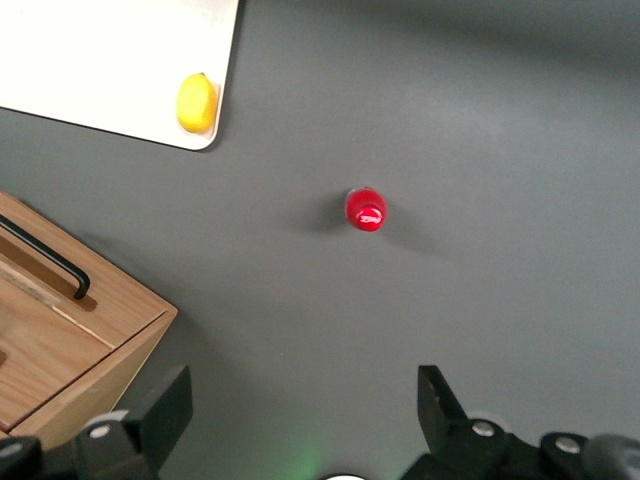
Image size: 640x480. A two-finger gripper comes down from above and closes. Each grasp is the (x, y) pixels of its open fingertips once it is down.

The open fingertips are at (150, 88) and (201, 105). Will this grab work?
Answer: No

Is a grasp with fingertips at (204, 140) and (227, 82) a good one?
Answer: No

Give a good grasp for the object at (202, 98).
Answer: [[192, 135], [213, 76]]

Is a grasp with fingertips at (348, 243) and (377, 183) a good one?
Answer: Yes

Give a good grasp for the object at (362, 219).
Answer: [[343, 226], [389, 200]]

